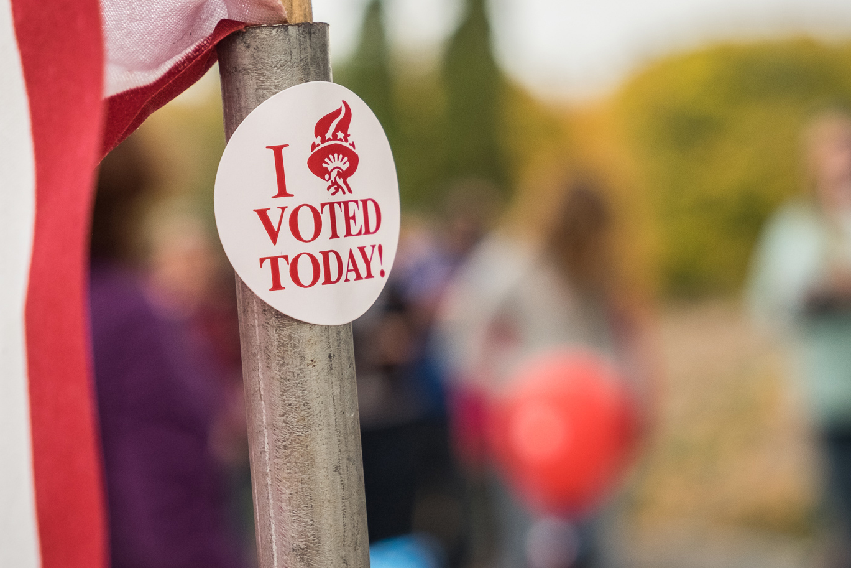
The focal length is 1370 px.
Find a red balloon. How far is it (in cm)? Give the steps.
Pixel: (564, 430)
Edges: (553, 514), (574, 347)
Size in pixels = √((574 - 553)² + (514 - 347)²) = 168 px
Physical size ≈ 26.0 cm
Distance = focal length · physical size / size in pixels = 1370 · 26.0 / 168 = 212.0 cm
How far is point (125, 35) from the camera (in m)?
0.577
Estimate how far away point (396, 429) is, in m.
2.965
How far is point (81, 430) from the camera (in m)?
0.489
